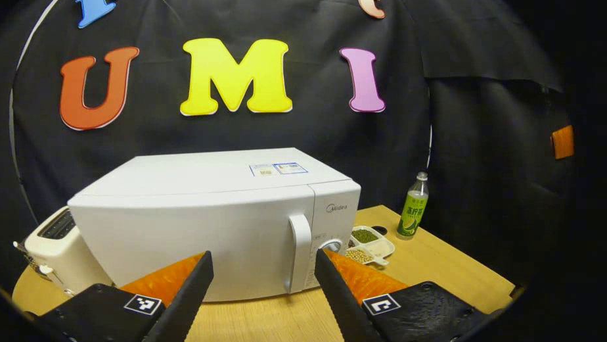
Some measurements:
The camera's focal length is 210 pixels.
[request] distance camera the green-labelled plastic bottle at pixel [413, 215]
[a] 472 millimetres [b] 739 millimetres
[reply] [a]
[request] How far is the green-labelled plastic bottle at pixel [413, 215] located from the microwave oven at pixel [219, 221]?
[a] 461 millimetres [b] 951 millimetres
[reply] [a]
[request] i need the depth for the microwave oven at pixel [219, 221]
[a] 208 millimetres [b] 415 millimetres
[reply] [a]
